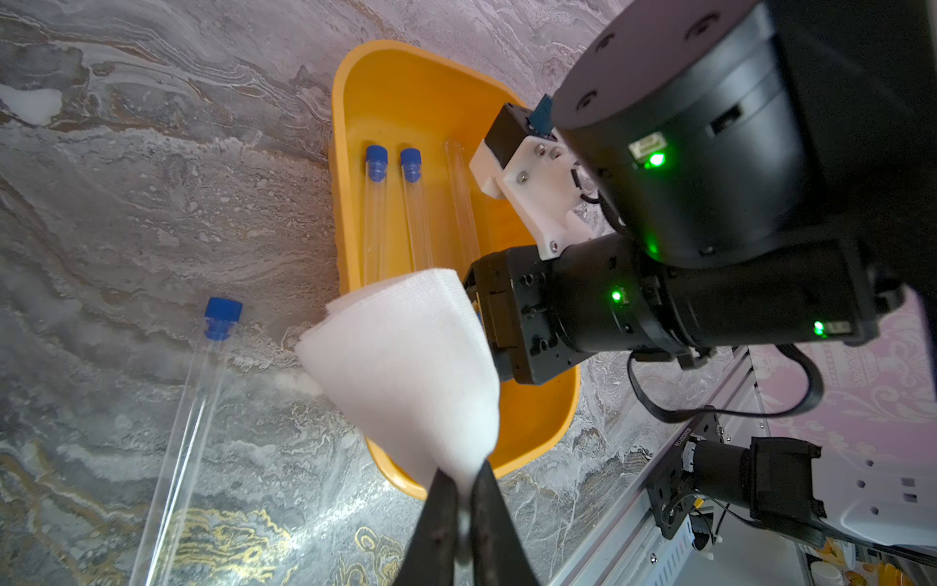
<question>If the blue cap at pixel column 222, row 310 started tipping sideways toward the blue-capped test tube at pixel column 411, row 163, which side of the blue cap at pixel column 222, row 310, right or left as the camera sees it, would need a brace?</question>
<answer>Right.</answer>
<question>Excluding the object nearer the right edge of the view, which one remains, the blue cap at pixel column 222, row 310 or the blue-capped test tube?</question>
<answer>The blue cap.</answer>
